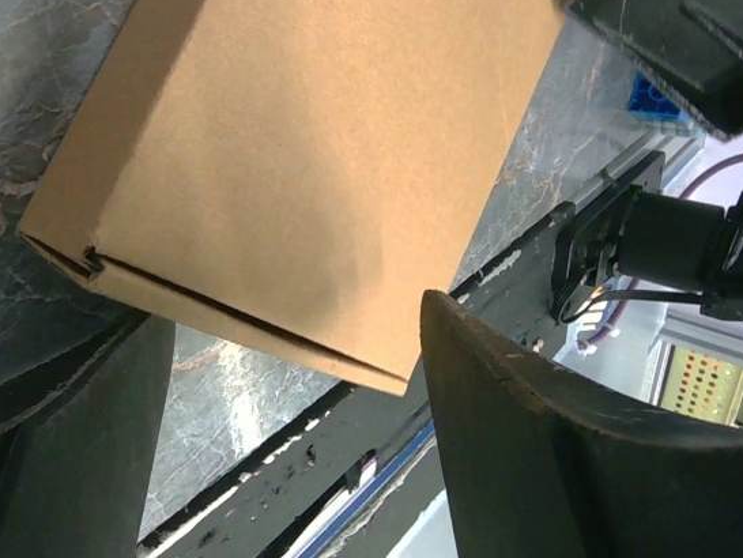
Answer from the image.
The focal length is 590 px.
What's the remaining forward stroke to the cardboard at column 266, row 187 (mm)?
9 millimetres
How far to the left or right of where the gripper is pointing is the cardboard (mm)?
Left by 6 millimetres
